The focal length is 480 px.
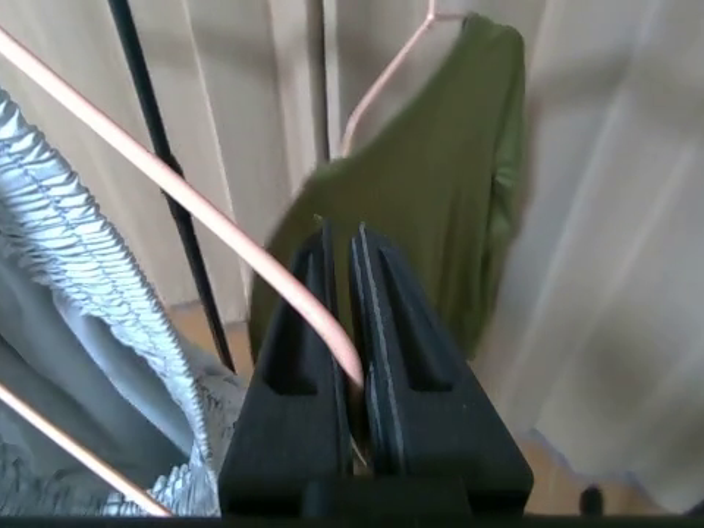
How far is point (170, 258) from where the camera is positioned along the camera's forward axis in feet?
3.930

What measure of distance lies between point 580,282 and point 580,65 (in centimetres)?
37.8

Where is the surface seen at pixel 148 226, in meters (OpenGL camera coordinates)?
(-0.487, 0.090, -1.103)

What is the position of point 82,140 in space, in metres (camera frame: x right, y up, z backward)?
(-0.531, 0.245, -0.891)

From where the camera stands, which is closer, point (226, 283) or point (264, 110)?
point (264, 110)

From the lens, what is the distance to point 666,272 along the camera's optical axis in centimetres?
76.5

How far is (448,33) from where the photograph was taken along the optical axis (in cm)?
61.6

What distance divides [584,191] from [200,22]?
59.5cm

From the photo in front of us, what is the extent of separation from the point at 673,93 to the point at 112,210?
1.036 m

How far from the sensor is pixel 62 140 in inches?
35.45

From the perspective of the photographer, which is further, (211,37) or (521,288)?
(521,288)

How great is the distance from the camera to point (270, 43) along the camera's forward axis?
2.171ft

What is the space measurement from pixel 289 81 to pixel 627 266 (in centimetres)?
59.8

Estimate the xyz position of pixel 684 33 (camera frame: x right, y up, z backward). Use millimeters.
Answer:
(358, 250, -545)

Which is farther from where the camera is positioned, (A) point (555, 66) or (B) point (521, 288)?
(B) point (521, 288)

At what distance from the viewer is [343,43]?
636 mm

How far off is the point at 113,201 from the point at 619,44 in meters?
0.965

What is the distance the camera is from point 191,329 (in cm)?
132.2

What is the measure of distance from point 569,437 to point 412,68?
0.901 meters

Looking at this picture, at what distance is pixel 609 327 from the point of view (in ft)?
2.924

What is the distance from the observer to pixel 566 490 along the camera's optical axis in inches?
40.99
